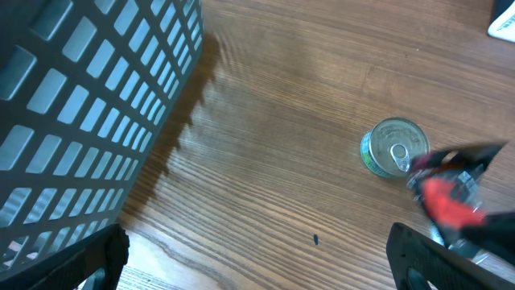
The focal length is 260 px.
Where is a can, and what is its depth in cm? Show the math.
Location: (396, 141)
Edge pixels: (371, 170), (414, 123)
Span in the image = √((414 - 371)² + (170 - 123)²) = 64 px
Real span ≈ 7.9 cm
Depth = focal length × real span / span in the image = 260 × 7.9 / 64 = 32.1 cm
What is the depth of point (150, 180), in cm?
34.9
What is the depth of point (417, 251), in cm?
7.7
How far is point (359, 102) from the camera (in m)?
0.368
